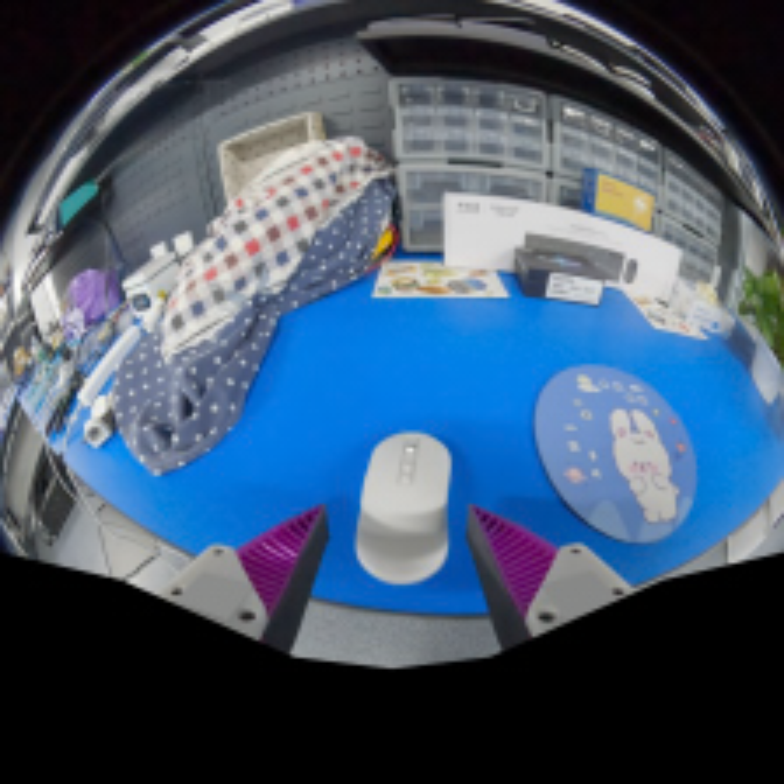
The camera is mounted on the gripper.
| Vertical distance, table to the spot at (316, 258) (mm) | 65 |
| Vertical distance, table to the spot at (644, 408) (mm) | 0 |
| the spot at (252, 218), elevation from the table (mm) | 155 |
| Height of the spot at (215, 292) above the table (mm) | 78 |
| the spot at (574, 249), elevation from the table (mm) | 67 |
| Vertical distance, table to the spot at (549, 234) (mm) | 88 |
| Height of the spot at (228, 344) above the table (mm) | 35 |
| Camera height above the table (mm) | 218 |
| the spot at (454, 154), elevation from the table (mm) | 213 |
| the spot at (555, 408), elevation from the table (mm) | 0 |
